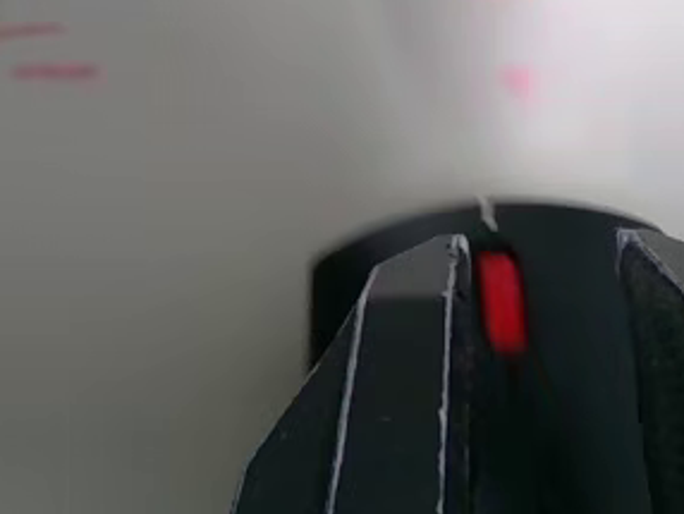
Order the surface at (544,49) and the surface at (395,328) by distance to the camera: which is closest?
The surface at (395,328)
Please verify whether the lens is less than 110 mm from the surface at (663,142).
No
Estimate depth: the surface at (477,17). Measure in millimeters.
173 mm
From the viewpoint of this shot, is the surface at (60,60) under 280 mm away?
Yes
